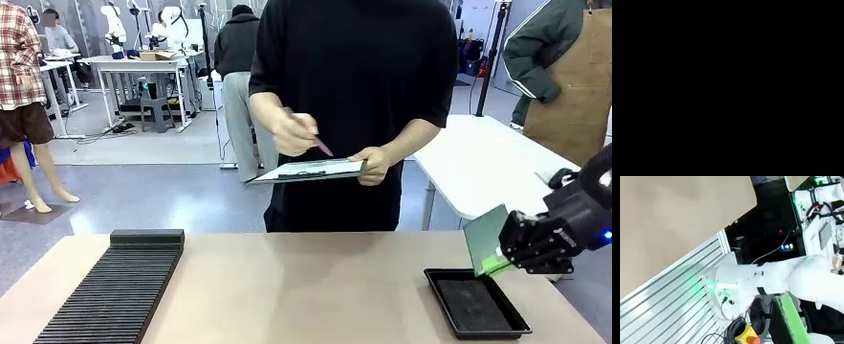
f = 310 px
- How far into the scene is point <691, 279>, counting from the camera?
- Approximately 41 inches.
- Find the distance between point <762, 189> and the camera.
- Approximately 89 inches.
- Now determine: point <687, 280> or point <772, 199>, which is farther from the camera?
- Point <772, 199>.
- What's the depth of point <647, 245> in this frame?
- Approximately 26 inches.
